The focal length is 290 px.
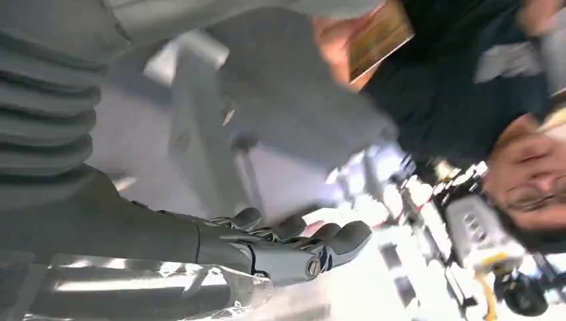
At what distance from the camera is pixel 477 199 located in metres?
1.58

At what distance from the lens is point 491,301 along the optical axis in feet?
4.98

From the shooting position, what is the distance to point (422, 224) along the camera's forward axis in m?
1.75

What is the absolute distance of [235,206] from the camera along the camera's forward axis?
117.1cm

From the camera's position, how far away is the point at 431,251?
66.43 inches

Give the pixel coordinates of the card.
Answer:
[378, 37]

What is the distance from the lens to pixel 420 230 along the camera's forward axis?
175.0 cm
